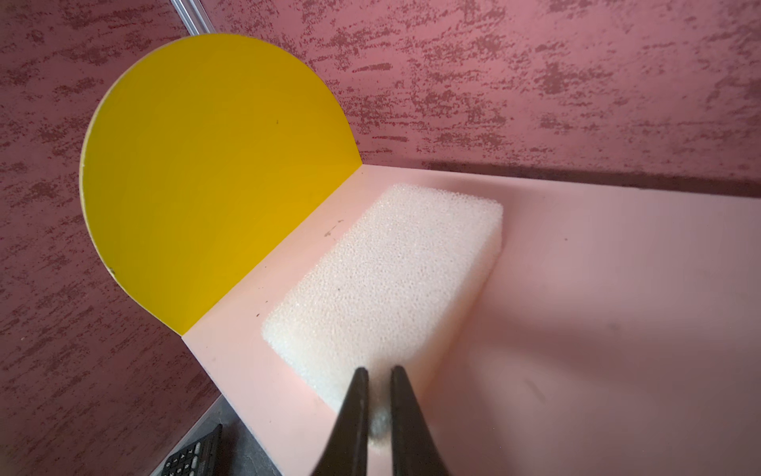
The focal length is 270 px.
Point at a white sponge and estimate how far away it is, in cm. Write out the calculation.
Position in the image: (376, 309)
Endpoints: (314, 390), (484, 198)
Size in pixels = √((484 - 314)² + (390 - 198)²) = 256 px
Actual size ≈ 11.5 cm
Distance = focal length × actual size / size in pixels = 270 × 11.5 / 256 = 12.1 cm
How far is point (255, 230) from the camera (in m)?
0.20
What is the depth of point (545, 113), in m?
0.25
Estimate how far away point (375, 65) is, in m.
0.33
